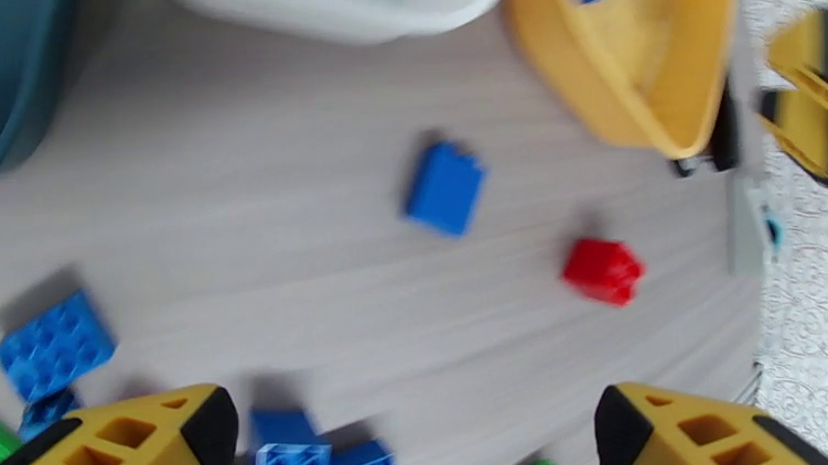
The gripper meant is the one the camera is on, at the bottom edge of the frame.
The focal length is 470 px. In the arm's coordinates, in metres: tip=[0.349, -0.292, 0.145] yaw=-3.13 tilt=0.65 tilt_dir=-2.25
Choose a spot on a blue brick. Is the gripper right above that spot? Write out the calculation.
Blue brick: pixel (63, 344)
Spot straight below the gripper: (277, 304)
Gap right in the picture ~ -0.105 m
Gap up in the picture ~ -0.014 m
Picture right, in the arm's axes = (cos(yaw), sin(yaw)) = (cos(-3.13), sin(-3.13)) = (-1.000, -0.012)
Picture up, in the arm's axes = (-sin(yaw), cos(yaw)) = (0.012, -1.000)
Move = gap right * picture right + gap up * picture up = -0.105 * (-1.000, -0.012) + (-0.014) * (0.012, -1.000) = (0.105, 0.015) m
New position = tip + move = (0.349, -0.292) + (0.105, 0.015) = (0.454, -0.277) m
Length of the move = sqrt(0.105**2 + 0.015**2) = 0.106 m
Lined up (within 0.02 m)? 0.106 >= 0.02, so no
